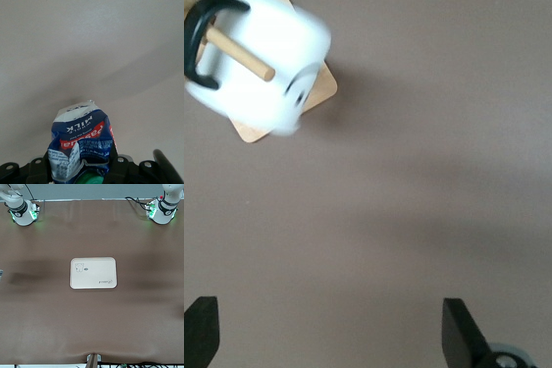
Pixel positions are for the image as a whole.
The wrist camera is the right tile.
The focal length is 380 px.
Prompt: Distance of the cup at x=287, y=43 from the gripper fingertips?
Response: roughly 7.8 in

